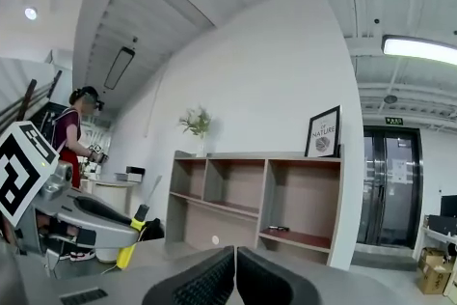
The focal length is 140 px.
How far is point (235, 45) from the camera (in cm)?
95.1
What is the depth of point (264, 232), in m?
0.532
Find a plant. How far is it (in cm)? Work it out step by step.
Pixel: (197, 120)
Endpoints: (191, 132), (199, 106)
Size in pixels = √((199 - 191)² + (132 - 106)²) = 27 px
Actual size ≈ 16.3 cm
Depth = focal length × actual size / size in pixels = 140 × 16.3 / 27 = 84.5 cm
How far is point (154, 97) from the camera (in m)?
1.725
